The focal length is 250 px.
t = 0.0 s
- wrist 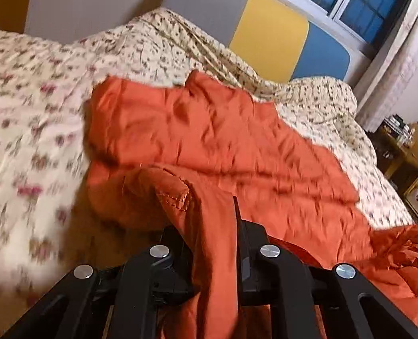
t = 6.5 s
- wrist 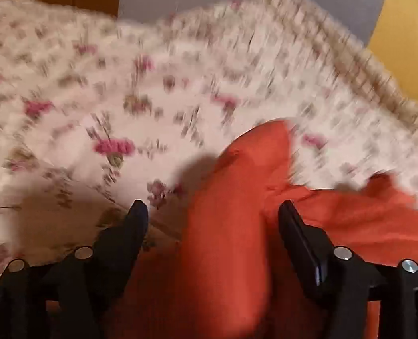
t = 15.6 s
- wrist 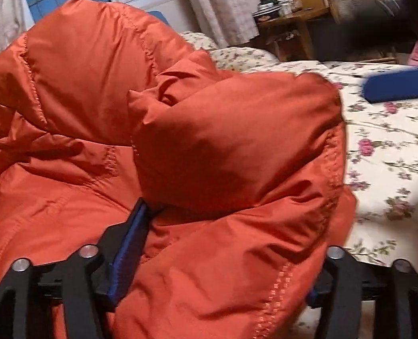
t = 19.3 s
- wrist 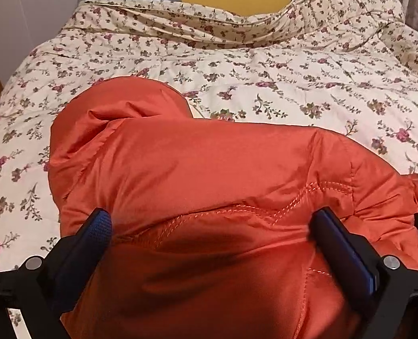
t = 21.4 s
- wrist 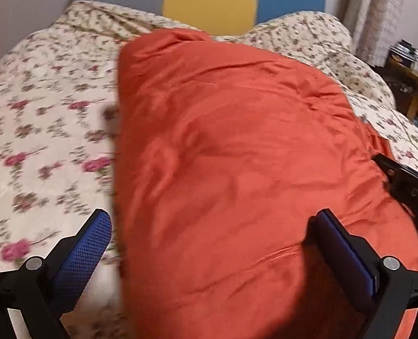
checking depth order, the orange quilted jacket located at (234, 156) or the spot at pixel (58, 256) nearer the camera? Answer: The spot at pixel (58, 256)
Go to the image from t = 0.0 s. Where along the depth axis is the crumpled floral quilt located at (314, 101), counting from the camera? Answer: Roughly 128.1cm
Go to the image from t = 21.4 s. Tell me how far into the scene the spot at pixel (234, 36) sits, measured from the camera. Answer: Roughly 83.1cm
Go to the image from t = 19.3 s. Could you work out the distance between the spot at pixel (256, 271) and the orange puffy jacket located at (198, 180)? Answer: Roughly 4.7cm
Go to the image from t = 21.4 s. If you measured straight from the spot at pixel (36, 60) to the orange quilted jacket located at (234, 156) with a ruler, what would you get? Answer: Roughly 63.1cm
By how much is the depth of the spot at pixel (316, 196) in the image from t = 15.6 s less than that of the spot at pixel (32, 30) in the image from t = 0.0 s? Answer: 111.5cm
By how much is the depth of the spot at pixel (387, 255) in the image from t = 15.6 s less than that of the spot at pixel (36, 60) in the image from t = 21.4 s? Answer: 34.4cm
